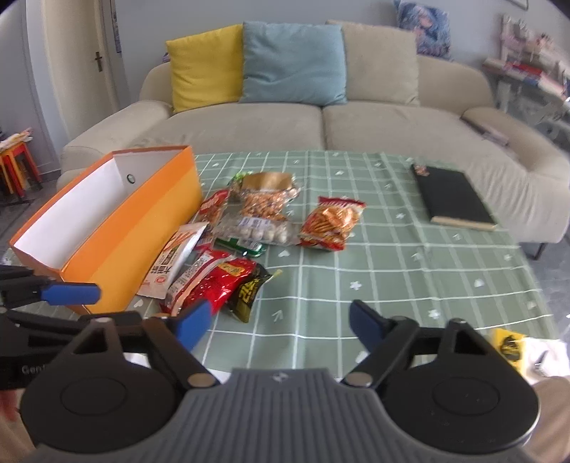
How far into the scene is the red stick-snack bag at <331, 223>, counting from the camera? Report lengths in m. I'd estimate 0.344 m.
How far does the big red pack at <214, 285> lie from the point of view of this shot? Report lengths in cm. Its depth is about 28.5 cm.
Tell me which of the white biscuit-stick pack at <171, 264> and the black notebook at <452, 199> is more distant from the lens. It's the black notebook.
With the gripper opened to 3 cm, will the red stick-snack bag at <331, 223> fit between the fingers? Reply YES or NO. NO
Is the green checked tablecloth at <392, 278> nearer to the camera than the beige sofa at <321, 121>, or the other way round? The green checked tablecloth.
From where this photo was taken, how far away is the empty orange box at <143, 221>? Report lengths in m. It's roughly 0.328 m from the lens.
